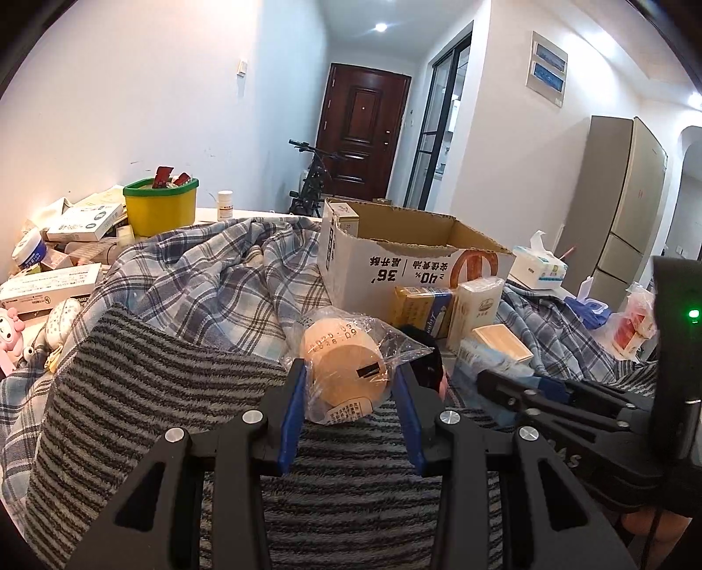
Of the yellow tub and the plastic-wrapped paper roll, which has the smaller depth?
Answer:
the plastic-wrapped paper roll
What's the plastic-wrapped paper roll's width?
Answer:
0.03 m
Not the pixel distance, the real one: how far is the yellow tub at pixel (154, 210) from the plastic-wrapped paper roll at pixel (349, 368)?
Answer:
0.43 m
